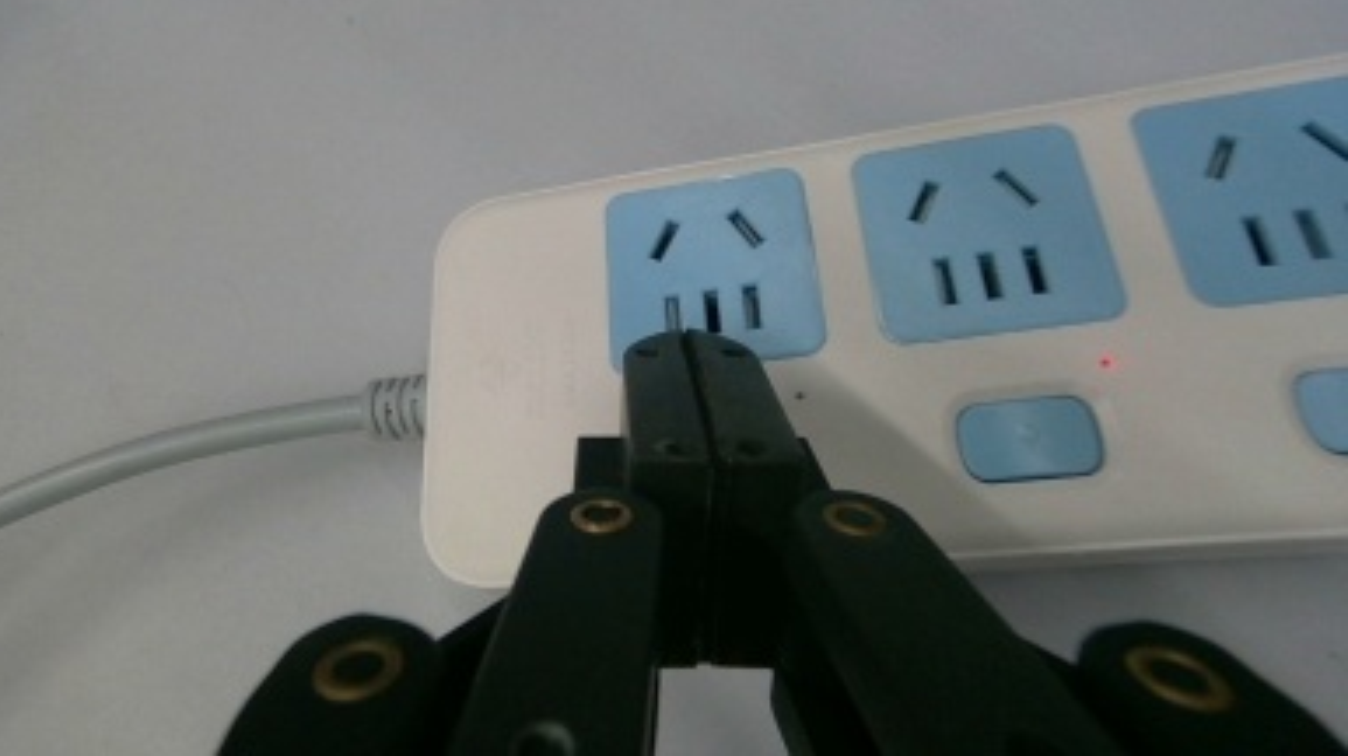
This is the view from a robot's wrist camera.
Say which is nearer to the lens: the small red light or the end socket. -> The small red light.
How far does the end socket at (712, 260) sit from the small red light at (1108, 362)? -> 2.3 in.
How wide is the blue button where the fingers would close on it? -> 0.5 in.
